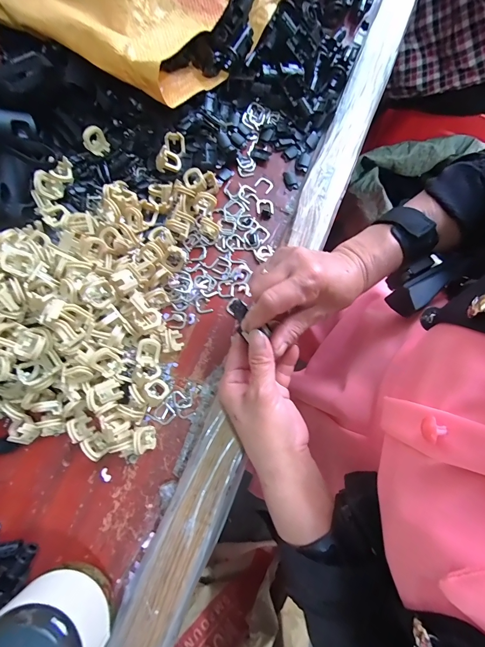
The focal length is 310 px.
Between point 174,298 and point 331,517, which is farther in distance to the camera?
point 174,298

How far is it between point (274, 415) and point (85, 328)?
7.10 inches

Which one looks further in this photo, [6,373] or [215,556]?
[215,556]

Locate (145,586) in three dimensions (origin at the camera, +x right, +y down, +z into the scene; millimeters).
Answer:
(-81, 218, 257)

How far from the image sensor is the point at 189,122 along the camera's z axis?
1.159ft

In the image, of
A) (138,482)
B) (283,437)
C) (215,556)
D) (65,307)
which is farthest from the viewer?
(215,556)

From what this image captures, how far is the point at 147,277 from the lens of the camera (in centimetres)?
31.4

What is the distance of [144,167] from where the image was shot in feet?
1.146

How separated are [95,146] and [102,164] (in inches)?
0.86

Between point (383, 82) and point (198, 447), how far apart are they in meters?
0.466

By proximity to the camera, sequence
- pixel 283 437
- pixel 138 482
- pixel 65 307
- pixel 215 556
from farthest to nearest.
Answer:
1. pixel 215 556
2. pixel 138 482
3. pixel 65 307
4. pixel 283 437

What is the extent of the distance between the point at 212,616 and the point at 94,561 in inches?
22.11

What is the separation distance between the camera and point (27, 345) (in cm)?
26.6

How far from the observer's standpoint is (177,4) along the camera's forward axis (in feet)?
1.070

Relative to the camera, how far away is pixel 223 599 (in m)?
0.674

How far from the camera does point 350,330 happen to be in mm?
388

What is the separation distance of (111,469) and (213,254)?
23.9 cm

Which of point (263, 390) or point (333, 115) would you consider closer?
point (263, 390)

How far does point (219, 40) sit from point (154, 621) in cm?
57.3

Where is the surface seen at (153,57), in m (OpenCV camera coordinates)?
(-0.083, -0.249, 0.291)

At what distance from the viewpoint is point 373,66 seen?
389 mm

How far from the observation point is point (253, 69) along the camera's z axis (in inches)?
15.46

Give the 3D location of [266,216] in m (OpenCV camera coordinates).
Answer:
(0.027, -0.122, 0.355)
